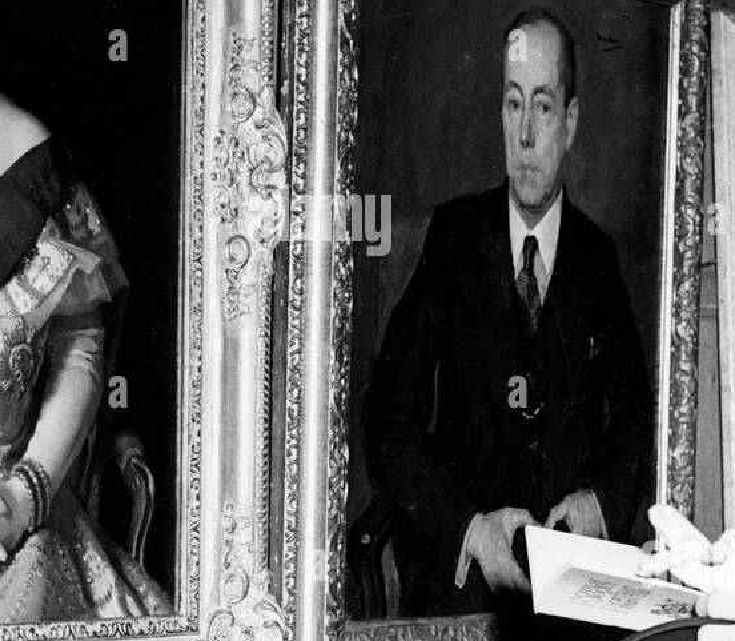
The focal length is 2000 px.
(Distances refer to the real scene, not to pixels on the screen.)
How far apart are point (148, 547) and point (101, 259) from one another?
1.51 feet

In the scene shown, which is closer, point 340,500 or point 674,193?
point 340,500

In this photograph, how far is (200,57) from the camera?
10.6ft

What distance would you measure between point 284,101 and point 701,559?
46.4 inches

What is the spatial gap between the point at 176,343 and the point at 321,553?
456 mm

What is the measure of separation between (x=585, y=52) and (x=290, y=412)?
1014 mm

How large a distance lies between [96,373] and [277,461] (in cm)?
39

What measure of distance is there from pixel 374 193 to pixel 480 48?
0.39 meters

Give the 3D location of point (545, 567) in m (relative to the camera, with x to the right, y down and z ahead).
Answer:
(0.22, 0.30, 2.45)

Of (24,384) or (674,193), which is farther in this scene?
(674,193)

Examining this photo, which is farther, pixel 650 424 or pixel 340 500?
pixel 650 424

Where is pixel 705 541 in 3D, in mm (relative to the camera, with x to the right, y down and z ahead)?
(432, 283, 2575)

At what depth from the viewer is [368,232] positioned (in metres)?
3.47

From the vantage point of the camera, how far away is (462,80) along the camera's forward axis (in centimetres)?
364

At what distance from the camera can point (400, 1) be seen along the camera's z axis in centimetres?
352

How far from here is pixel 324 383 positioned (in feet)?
11.1

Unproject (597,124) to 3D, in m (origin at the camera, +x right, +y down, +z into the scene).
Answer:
(0.45, -0.38, 3.91)

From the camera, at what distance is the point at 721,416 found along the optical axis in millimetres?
4231

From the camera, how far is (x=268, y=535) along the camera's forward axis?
131 inches

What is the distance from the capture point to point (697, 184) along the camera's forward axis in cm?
411

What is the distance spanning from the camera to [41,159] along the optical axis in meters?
3.05
